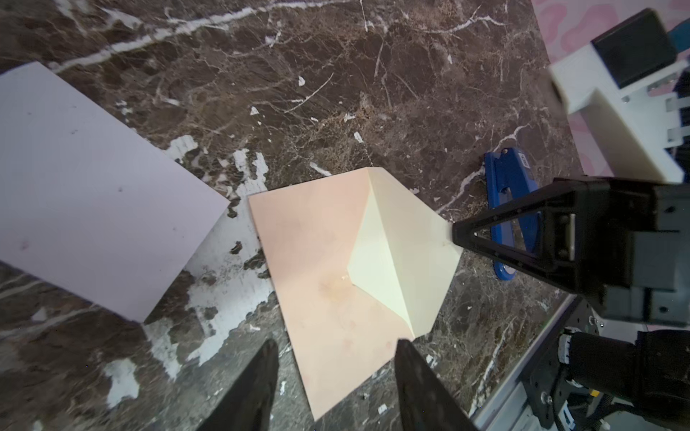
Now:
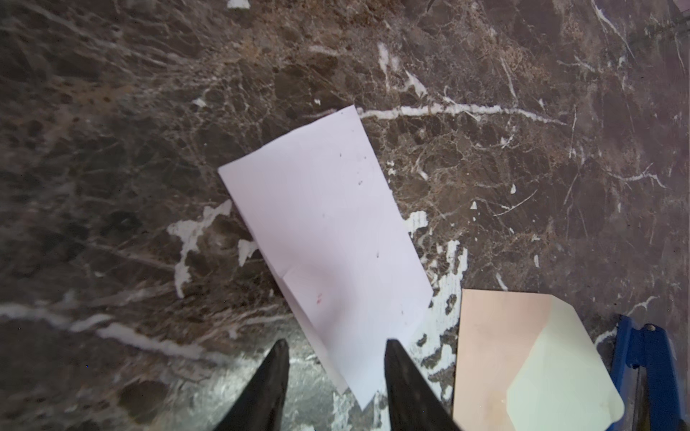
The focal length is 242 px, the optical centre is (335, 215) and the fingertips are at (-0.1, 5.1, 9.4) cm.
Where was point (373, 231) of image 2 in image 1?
[107, 171]
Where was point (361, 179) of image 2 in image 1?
[75, 128]
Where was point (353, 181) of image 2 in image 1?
[65, 132]
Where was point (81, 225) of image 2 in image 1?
out of view
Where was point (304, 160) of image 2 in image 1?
out of view
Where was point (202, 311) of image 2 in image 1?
out of view
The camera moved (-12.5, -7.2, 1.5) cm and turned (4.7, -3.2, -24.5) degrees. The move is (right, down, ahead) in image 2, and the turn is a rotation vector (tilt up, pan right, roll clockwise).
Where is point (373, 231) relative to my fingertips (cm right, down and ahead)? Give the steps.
Same point in image 1: (107, 171)
Lens distortion: small
With the camera's turn undone = (107, 171) rotated by (-4.7, 3.2, 24.5) degrees = (168, 111)
Shift in x = 168 - 373 = -205 px
Pixels from centre = 168 - 335 = -167 px
Depth = (focal length × move right - pixels from centre × move ahead) / shift = (242 × (-12.5) - (-167) × 1.5) / (-205) = (-3025 - (-250.5)) / (-205) = -2774.5 / (-205) = 13.5 cm
Right of the camera = (x - centre x) × depth / focal length = (373 - 335) × 13.5 / 242 = 2.1 cm
Down from the camera = (y - centre y) × depth / focal length = (231 - 215) × 13.5 / 242 = 0.9 cm
Offset = (right, down, depth) - fingertips = (2.1, 0.9, 13.5) - (-0.1, 5.1, 9.4) = (2.2, -4.2, 4.1) cm
Is that point where the fingertips would close? no
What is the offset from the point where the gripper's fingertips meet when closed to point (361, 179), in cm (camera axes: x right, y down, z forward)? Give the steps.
Same point in image 1: (75, 128)
Lens distortion: small
With the camera's turn undone = (75, 128) rotated by (-4.7, 3.2, 24.5) degrees = (161, 65)
Shift in x = 161 - 361 = -200 px
Pixels from centre = 161 - 335 = -174 px
Depth = (focal length × move right - pixels from centre × move ahead) / shift = (242 × (-12.5) - (-174) × 1.5) / (-200) = (-3025 - (-261)) / (-200) = -2764 / (-200) = 13.8 cm
Right of the camera ≈ 1.5 cm
Down from the camera ≈ -1.9 cm
Offset = (right, down, depth) - fingertips = (1.5, -1.9, 13.8) - (-0.1, 5.1, 9.4) = (1.6, -7.0, 4.4) cm
Is that point where the fingertips would close? no
